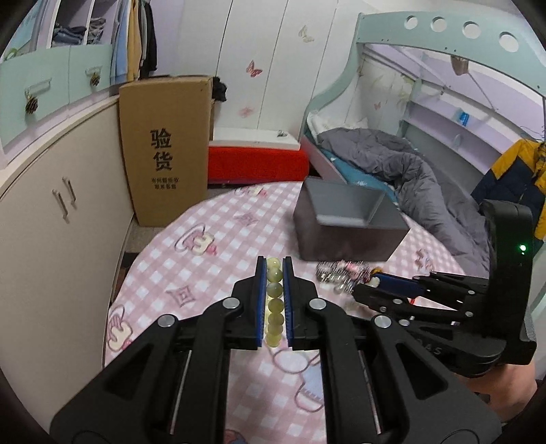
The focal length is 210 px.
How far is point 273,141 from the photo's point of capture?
1479mm

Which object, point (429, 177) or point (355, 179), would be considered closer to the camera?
point (429, 177)

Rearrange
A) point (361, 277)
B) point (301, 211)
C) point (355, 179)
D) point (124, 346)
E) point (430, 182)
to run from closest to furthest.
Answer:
point (124, 346), point (361, 277), point (301, 211), point (430, 182), point (355, 179)

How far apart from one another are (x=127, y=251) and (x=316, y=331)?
124.1 centimetres

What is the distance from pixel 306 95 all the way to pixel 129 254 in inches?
67.94

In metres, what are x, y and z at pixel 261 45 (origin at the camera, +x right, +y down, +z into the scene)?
(-0.099, -1.228, 1.212)

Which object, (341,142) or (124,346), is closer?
(124,346)

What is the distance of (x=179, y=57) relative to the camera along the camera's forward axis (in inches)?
43.70

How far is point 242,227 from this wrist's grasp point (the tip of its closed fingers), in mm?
164

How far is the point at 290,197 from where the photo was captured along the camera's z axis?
367 millimetres

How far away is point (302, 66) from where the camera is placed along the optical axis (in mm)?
1385

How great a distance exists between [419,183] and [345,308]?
1.016 m

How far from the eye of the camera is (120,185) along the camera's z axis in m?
0.864

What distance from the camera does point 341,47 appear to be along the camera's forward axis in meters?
1.304

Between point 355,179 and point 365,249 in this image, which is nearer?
point 365,249

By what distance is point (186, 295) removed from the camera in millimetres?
193

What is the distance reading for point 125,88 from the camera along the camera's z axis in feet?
2.065

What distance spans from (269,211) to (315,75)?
1.620 m

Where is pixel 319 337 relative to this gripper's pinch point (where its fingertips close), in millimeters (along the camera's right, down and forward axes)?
(17, 12, -65)

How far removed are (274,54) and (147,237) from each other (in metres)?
1.549

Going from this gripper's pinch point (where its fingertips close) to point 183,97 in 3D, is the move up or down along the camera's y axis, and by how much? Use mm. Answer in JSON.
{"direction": "up", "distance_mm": 526}

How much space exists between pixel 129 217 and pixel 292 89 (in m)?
1.497

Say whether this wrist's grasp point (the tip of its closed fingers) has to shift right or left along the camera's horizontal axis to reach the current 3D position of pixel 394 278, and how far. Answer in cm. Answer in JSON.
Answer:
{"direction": "right", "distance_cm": 11.7}

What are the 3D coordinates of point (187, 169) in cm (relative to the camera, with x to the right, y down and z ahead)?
(-44.6, -21.3, 99.6)

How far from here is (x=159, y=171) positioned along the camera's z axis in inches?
37.37

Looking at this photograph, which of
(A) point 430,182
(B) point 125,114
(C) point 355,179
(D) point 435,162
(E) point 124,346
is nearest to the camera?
(E) point 124,346

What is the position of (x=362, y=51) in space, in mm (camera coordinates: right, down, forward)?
(759, -1379, 1311)
